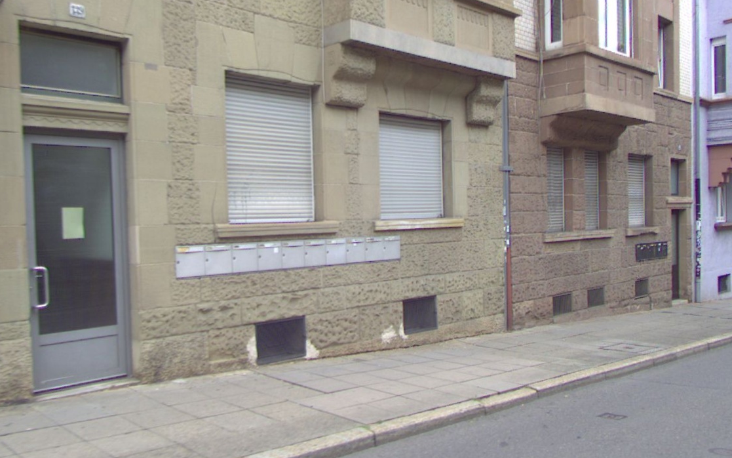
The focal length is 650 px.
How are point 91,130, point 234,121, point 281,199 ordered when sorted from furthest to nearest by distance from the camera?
point 281,199, point 234,121, point 91,130

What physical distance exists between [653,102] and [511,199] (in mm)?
4316

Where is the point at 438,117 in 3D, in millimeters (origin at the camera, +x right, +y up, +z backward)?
(1095, 1681, -10419)

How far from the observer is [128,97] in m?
6.45

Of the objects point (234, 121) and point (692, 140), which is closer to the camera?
point (234, 121)

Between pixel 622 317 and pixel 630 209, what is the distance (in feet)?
9.02

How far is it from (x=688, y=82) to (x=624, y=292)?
6.15 meters

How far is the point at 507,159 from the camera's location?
1157 centimetres

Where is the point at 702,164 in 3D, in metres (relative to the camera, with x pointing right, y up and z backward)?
(8.70, 1.61, -18.20)

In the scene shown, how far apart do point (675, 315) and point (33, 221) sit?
1273 centimetres

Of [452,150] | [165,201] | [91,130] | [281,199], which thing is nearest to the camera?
[91,130]

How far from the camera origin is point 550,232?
40.9 feet

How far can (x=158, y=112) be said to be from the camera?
262 inches

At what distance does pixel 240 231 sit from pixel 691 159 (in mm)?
14470

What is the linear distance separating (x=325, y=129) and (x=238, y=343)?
2879 millimetres

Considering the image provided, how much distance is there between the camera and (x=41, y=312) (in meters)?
5.87

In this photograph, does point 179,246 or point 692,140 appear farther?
point 692,140

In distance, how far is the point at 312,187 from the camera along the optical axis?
850 cm

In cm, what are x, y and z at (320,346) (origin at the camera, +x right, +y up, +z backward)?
(-60, -144, -827)

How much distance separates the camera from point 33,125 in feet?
19.2

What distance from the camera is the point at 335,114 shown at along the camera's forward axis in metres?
8.52

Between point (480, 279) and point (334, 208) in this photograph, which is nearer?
point (334, 208)

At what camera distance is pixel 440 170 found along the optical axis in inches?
414
